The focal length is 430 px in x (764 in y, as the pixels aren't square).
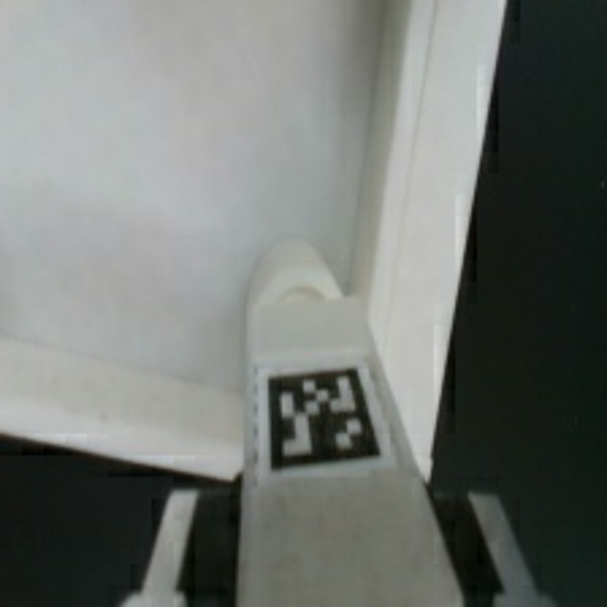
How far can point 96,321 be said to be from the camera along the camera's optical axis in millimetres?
147

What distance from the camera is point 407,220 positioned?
12.9 cm

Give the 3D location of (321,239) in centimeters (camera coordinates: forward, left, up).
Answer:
(15.3, -0.5, 1.2)

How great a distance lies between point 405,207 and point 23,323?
5.00 inches

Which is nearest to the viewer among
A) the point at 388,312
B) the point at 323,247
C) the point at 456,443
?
the point at 388,312

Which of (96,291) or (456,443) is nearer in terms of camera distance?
(96,291)

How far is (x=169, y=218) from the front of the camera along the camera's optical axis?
0.145 m

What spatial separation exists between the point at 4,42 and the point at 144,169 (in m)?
0.045

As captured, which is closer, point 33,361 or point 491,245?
point 33,361

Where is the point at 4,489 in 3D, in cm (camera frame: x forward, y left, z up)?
(15.3, 10.9, -3.8)

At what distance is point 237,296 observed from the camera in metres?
0.152

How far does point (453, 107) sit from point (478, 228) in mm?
45

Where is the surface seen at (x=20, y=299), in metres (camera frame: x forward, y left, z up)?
(0.142, 0.095, 0.000)

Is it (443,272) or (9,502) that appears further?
(9,502)

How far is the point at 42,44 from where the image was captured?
13.2cm

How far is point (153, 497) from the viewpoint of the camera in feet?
0.528

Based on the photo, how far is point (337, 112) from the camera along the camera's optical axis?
0.148m

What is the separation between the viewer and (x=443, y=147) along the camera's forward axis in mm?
127

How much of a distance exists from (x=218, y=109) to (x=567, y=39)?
4.98 inches

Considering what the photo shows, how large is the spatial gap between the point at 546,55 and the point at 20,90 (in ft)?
0.583

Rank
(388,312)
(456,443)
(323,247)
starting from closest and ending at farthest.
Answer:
(388,312), (323,247), (456,443)

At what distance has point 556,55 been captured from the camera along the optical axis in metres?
0.156

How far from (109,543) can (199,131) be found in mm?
93
